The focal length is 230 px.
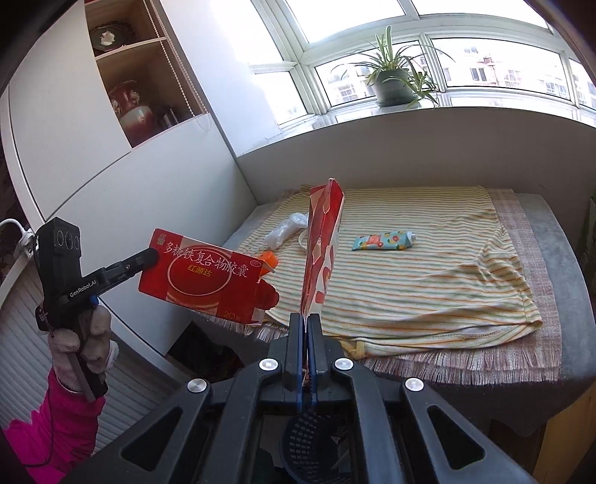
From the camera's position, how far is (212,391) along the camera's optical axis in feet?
0.22

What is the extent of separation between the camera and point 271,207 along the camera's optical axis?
705 mm

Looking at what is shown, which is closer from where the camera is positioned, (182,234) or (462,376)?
(462,376)

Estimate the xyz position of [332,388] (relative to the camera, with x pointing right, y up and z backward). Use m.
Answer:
(0.011, -0.045, -0.069)

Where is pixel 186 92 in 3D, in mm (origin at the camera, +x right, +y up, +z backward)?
(-392, 575, -571)

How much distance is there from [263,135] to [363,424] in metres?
0.97

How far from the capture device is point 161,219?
55.6 centimetres

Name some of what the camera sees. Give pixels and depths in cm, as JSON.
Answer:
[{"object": "striped cloth", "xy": [409, 268], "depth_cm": 29.8}, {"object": "flattened red carton", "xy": [322, 246], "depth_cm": 13.4}]

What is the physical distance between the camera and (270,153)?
66.7 centimetres

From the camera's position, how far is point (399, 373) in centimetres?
20.8

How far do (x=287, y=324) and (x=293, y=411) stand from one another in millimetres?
249

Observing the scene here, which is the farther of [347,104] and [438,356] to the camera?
[347,104]

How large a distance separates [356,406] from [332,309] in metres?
0.24

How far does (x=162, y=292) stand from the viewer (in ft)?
0.72

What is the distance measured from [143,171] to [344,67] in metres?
1.19

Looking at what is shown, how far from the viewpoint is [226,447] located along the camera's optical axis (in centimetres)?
4.0

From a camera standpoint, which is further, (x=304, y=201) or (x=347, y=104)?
(x=347, y=104)

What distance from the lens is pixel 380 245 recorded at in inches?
13.91
